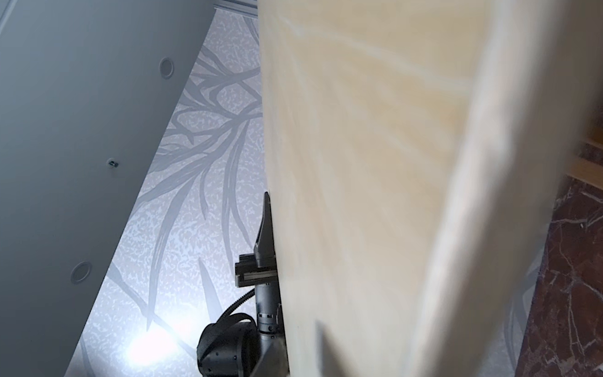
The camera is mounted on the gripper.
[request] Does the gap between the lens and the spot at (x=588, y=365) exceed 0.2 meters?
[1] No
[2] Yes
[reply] 2
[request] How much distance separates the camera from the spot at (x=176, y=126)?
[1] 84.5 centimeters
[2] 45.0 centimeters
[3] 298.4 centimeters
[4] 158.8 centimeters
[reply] 1
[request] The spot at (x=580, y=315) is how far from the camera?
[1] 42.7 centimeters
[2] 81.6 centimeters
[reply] 1
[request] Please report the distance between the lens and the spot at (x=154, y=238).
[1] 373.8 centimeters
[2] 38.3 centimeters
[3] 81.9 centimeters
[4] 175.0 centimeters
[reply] 3
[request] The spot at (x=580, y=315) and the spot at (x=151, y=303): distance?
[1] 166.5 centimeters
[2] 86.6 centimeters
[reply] 2
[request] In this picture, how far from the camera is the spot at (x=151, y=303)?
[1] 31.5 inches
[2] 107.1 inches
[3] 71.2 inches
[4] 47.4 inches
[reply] 1
